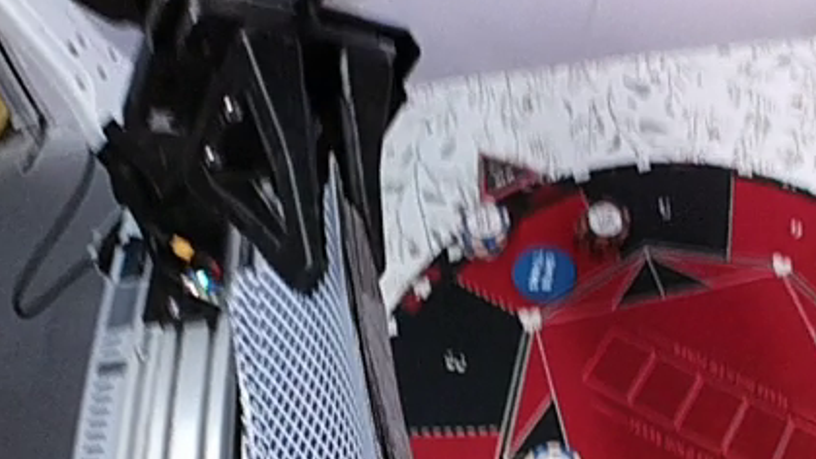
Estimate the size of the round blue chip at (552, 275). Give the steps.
True size ≈ 4.8 cm
Opposite edges: (513, 275), (576, 275)
Size in pixels = 576 - 513 = 63 px
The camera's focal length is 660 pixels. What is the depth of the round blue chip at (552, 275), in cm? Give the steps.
Depth = focal length · true size / size in pixels = 660 · 4.8 / 63 = 50.3 cm
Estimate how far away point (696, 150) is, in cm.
58.1
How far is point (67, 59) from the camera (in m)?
0.41
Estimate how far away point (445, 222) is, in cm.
55.1
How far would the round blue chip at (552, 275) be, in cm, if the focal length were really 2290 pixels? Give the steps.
Depth = focal length · true size / size in pixels = 2290 · 4.8 / 63 = 174.5 cm
